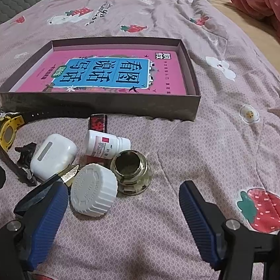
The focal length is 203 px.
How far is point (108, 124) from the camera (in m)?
0.257
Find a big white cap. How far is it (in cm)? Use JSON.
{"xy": [92, 190], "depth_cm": 17.8}
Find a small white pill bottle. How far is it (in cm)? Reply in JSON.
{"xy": [105, 147], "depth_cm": 20.4}
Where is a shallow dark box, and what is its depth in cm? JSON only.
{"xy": [94, 102], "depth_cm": 25.9}
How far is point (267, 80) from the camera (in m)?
0.318
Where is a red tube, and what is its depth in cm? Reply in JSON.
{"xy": [98, 122], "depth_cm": 24.9}
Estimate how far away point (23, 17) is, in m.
0.623
